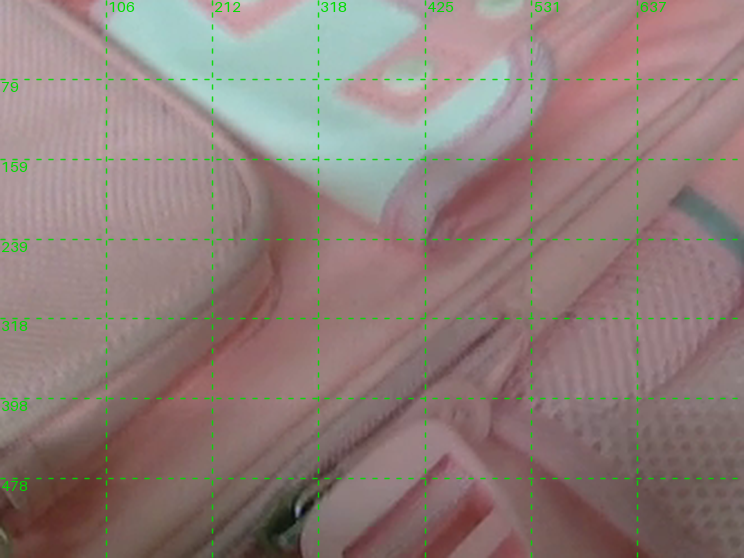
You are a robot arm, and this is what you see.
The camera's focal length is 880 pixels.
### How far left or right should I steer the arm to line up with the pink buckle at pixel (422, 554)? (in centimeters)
1.0 cm right

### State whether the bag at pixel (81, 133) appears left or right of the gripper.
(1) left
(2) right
(1) left

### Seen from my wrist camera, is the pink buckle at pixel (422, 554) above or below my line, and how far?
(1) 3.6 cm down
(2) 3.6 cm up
(1) 3.6 cm down

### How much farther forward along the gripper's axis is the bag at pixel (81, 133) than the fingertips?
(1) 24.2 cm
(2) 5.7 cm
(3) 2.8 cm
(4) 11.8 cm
(4) 11.8 cm

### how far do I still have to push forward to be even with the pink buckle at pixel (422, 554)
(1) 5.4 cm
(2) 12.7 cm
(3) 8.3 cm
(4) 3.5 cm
(4) 3.5 cm

